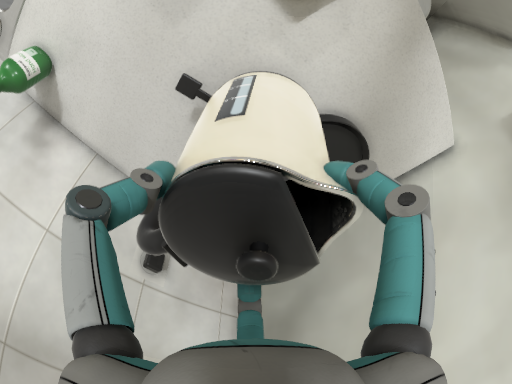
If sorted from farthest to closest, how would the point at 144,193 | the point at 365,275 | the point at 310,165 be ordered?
1. the point at 365,275
2. the point at 310,165
3. the point at 144,193

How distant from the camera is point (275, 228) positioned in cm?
12.7

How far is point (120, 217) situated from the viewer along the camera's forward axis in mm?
93

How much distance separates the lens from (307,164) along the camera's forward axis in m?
0.131

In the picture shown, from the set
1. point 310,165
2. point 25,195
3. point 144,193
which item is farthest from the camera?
point 25,195

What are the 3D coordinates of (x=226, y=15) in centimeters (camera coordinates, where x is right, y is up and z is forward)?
(-3.9, 23.1, 23.0)

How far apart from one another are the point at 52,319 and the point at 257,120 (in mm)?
383

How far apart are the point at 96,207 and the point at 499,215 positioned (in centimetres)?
52.0

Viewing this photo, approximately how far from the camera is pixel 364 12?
0.697 feet

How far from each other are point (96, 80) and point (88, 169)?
17.5 cm

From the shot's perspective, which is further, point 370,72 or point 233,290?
point 233,290

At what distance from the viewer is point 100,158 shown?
0.391 meters

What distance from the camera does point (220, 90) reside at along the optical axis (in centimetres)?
23.1

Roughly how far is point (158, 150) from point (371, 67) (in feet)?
1.279

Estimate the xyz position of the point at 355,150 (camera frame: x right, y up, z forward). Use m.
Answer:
(0.174, 0.073, 0.365)

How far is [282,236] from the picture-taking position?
13.1 cm

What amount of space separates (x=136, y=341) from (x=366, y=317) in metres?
0.397

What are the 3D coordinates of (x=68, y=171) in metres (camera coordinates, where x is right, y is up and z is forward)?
(-0.351, 0.038, 0.318)

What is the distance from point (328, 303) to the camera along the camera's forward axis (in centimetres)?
38.8

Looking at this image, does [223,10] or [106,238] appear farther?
[223,10]

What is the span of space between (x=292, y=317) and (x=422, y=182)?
15.54 inches

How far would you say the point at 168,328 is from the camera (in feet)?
1.145

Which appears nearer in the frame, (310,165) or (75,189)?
(75,189)
